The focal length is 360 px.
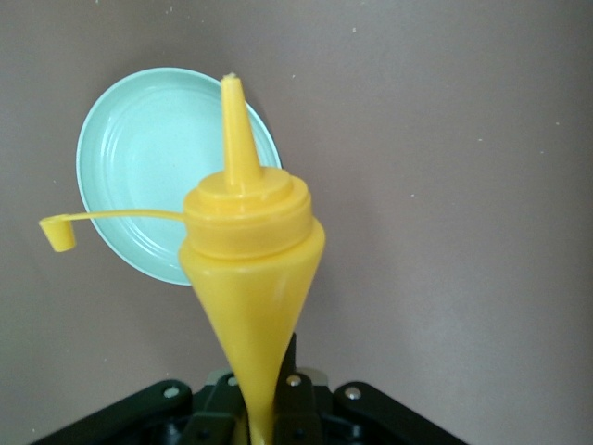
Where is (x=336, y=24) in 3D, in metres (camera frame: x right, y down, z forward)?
(0.031, -0.164, 0.294)

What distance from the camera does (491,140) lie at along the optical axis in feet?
0.99

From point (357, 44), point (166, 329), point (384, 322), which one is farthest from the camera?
point (166, 329)

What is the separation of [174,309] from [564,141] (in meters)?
0.41

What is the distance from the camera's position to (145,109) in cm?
32.4

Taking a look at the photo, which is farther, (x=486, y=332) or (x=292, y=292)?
(x=486, y=332)

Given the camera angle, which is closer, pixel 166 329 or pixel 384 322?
pixel 384 322

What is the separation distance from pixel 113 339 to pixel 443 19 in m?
0.47

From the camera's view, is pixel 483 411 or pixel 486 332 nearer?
pixel 486 332

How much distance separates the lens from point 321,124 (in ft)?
1.04

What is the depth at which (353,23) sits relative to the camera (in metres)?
0.29

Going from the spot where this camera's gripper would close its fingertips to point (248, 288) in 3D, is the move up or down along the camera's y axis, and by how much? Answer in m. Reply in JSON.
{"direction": "up", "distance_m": 0.041}

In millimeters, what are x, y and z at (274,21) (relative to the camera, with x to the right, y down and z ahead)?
(-20, -170, 299)

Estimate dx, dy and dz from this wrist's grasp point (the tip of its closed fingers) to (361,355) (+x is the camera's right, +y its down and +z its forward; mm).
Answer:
(77, 79, 215)

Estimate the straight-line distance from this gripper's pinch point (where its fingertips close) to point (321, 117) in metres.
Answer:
0.22

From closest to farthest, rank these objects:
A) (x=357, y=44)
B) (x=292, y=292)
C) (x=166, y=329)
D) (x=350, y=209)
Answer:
(x=292, y=292) < (x=357, y=44) < (x=350, y=209) < (x=166, y=329)

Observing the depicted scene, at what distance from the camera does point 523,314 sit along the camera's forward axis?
34.2 cm

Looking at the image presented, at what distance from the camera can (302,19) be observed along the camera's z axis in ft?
0.97

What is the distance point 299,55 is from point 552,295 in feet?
1.04

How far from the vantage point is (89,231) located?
15.05 inches

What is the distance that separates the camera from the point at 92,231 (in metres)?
0.38

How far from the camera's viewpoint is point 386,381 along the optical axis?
0.38 m

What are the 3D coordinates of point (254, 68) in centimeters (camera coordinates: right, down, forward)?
(-3.9, -13.6, 31.1)

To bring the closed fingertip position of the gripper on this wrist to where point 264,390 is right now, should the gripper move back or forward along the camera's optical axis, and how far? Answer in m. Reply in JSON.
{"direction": "back", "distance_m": 0.050}

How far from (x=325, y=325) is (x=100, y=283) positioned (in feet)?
0.84

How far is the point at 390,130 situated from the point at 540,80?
4.81 inches

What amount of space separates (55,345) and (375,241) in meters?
0.41
